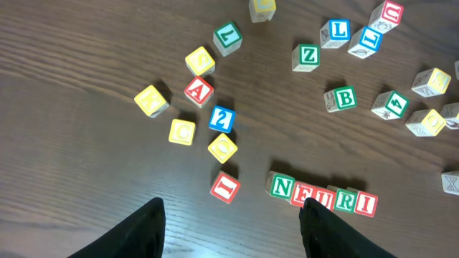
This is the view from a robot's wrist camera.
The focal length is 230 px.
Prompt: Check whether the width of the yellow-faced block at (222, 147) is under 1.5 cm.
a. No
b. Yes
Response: a

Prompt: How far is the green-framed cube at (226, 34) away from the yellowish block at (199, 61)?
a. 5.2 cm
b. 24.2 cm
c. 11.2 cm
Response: a

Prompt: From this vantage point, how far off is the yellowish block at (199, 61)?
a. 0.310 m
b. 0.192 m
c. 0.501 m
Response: a

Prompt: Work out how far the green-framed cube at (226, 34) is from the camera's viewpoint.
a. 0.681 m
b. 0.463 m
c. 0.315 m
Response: c

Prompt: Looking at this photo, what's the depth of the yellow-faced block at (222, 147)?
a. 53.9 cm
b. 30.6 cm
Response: b

